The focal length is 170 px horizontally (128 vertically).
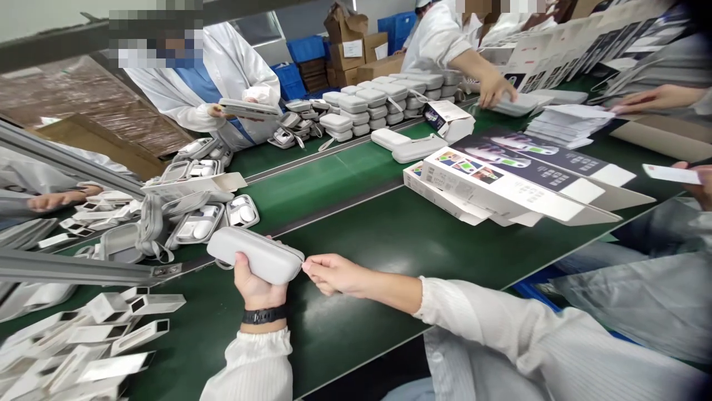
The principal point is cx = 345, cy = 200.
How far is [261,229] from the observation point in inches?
19.30

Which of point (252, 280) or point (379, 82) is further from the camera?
point (379, 82)

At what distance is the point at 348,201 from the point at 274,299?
0.336 m

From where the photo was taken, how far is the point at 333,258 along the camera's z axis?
12.26 inches

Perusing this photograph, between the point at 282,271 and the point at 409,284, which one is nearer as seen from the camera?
the point at 409,284

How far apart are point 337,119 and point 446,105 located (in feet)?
1.433

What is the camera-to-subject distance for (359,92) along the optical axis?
746mm

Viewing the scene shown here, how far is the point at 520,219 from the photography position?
0.995ft

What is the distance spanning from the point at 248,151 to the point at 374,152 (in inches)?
25.67

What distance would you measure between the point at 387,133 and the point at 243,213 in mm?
601

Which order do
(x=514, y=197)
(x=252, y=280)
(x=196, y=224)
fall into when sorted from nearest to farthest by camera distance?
(x=514, y=197) < (x=252, y=280) < (x=196, y=224)

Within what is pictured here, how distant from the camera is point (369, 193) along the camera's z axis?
0.531 meters

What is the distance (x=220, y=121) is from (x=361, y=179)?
633 mm

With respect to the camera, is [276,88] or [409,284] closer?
[409,284]

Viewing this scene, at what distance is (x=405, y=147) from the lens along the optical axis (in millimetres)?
562

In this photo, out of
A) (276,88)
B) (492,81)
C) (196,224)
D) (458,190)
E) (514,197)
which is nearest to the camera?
(514,197)

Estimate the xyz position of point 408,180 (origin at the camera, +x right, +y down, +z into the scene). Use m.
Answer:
(0.166, -0.071, 0.459)

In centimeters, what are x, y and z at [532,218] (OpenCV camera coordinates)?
(32.5, 4.2, 30.1)

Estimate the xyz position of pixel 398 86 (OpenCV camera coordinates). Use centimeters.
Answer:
(20.2, -57.8, 66.1)

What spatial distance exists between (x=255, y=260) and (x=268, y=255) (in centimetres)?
2.5

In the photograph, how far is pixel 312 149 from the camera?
0.810 meters

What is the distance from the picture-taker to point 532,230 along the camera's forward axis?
15.63 inches

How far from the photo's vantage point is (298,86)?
262.2 cm
